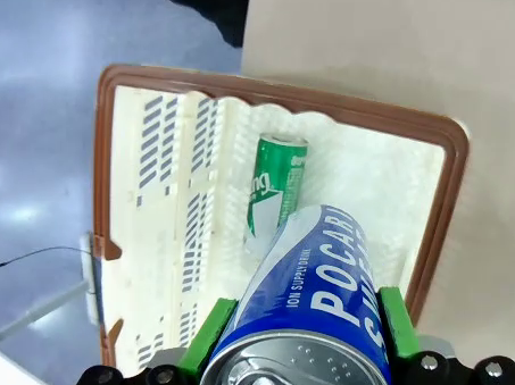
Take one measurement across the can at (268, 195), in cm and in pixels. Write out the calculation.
Physical size ≈ 4.9 cm
Edge pixels: (251, 193), (297, 200)
Size in the image = √((297 − 251)² + (200 − 193)²) = 47 px
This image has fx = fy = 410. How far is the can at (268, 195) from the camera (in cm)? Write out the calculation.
Depth = focal length × physical size / size in the image = 410 × 4.9 / 47 = 42.7 cm
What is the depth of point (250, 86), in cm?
23.5
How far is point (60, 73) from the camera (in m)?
1.595
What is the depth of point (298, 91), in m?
0.227
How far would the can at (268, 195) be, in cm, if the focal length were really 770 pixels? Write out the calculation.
Depth = focal length × physical size / size in the image = 770 × 4.9 / 47 = 80.3 cm
